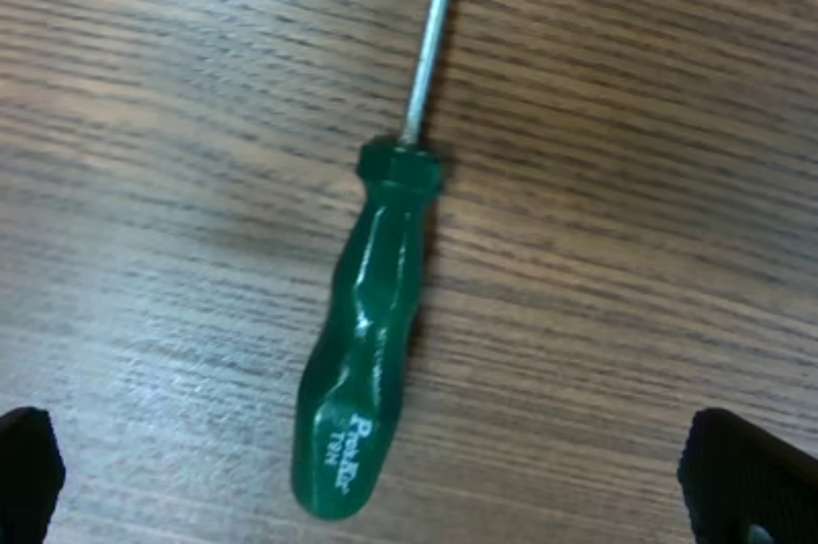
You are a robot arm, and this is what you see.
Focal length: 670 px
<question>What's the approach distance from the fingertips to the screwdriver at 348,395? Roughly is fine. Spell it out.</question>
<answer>Two centimetres.</answer>
